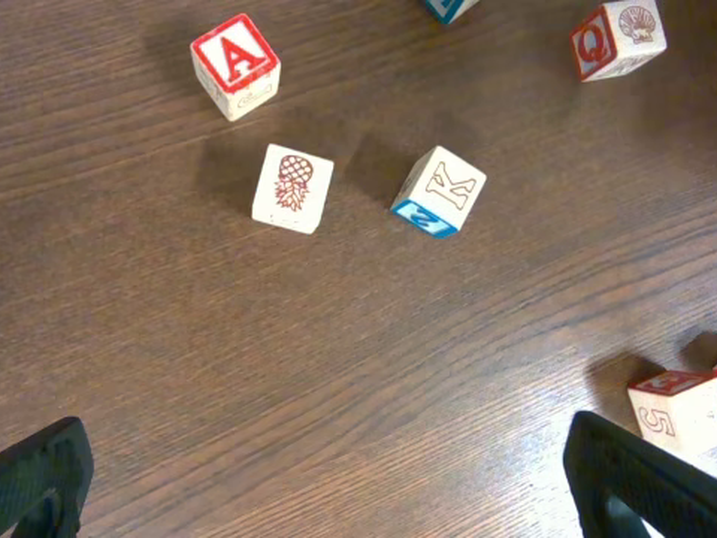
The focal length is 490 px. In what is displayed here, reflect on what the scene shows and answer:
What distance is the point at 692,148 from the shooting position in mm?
303

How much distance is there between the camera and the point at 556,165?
0.282 meters

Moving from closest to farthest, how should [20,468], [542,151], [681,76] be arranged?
[20,468]
[542,151]
[681,76]

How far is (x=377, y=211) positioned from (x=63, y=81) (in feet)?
0.554

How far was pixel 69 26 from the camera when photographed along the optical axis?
232mm

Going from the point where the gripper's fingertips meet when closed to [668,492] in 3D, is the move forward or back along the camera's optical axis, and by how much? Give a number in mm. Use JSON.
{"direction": "back", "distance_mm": 25}

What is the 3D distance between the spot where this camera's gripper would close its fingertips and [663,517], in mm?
55

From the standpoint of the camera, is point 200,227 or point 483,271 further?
point 483,271

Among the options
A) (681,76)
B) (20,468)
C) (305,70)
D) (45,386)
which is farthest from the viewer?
(681,76)

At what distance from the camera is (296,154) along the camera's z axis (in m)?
0.218

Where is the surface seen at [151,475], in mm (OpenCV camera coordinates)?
(-97, 97, 220)

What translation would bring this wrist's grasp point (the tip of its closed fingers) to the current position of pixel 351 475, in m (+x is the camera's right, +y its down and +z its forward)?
(0.003, 0.068, 0.144)

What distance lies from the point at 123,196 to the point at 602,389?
0.894 ft

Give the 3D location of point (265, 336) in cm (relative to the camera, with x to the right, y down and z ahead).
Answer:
(-4.6, 3.4, 23.7)

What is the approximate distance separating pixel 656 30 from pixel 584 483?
0.270 meters

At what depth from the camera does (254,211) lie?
221mm

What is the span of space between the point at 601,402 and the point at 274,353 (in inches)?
7.13

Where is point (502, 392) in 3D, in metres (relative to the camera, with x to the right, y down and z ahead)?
(0.076, 0.065, 0.260)

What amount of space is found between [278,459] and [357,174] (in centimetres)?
14.9

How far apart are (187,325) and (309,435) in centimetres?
8.1

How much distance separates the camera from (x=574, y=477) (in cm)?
9.5

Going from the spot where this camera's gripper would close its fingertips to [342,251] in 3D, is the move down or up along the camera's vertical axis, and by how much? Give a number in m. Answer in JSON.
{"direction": "up", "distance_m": 0.043}

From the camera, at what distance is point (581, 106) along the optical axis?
0.950ft

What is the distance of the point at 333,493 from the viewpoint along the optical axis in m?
0.236

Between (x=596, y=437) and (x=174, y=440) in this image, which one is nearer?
(x=596, y=437)

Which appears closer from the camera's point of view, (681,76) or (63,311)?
(63,311)

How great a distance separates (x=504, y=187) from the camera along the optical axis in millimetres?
273
